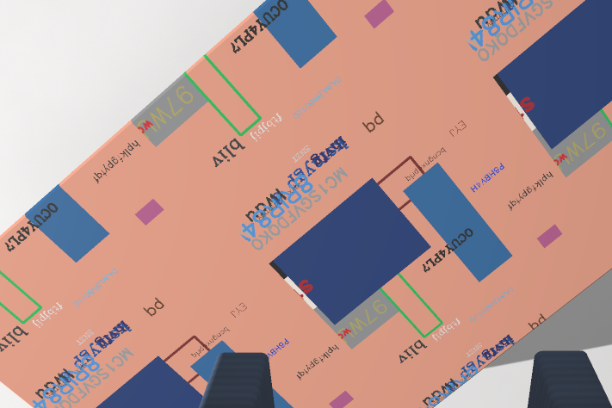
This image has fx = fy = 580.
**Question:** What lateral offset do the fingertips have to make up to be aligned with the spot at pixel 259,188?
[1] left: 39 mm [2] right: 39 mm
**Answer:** [1] left: 39 mm

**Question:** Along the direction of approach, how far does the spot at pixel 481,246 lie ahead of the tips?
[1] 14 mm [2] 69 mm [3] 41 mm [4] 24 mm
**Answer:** [2] 69 mm

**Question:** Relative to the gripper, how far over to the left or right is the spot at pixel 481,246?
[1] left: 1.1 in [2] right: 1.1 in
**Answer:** [2] right: 1.1 in

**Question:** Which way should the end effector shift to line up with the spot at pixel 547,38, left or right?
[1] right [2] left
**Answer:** [1] right

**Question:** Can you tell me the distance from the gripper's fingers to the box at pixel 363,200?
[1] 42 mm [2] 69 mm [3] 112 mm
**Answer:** [2] 69 mm

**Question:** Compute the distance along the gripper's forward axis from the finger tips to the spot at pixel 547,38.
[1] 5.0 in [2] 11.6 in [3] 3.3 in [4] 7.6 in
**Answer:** [3] 3.3 in

